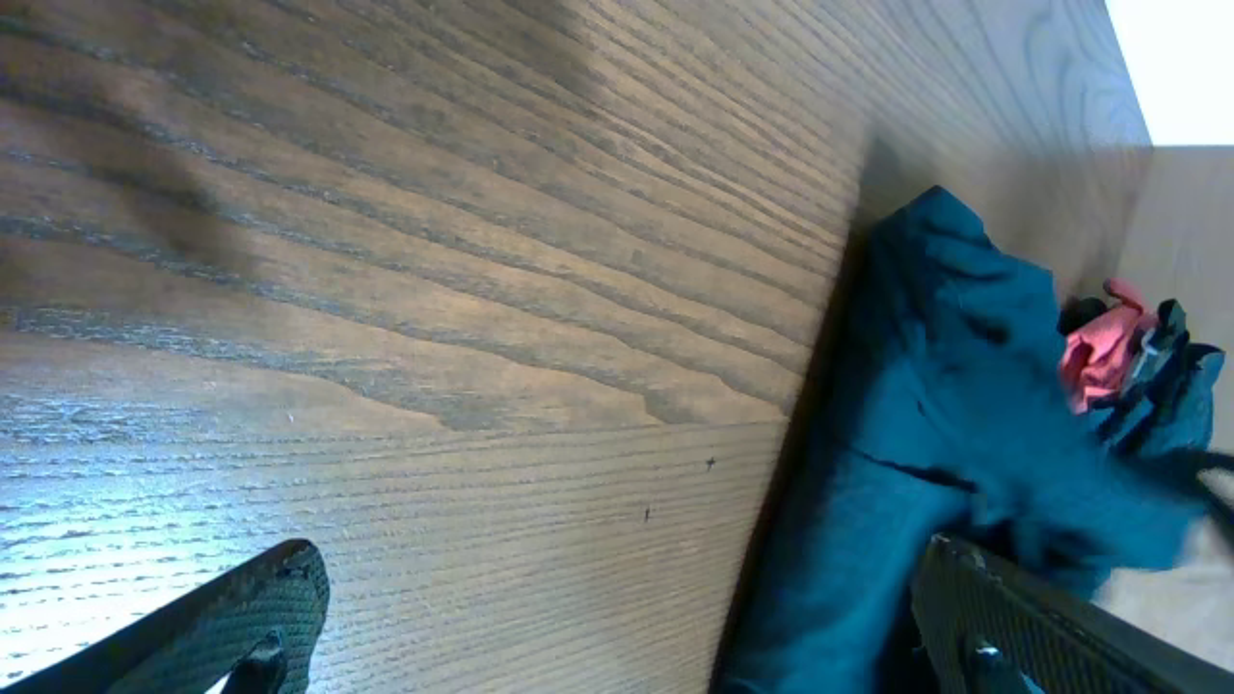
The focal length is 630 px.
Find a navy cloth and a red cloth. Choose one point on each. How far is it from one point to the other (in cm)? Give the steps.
Navy cloth: at (953, 446), depth ≈ 28.0 cm
Red cloth: at (1099, 355), depth ≈ 61.3 cm
Offset across the image ≈ 32.6 cm
Depth offset = 61.3 - 28.0 = 33.3 cm
Total distance = √(offset across the image² + depth offset²) = √(32.6² + 33.3²) = 46.6 cm
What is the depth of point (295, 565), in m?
0.086
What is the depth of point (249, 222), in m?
0.128
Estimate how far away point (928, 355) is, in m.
0.282
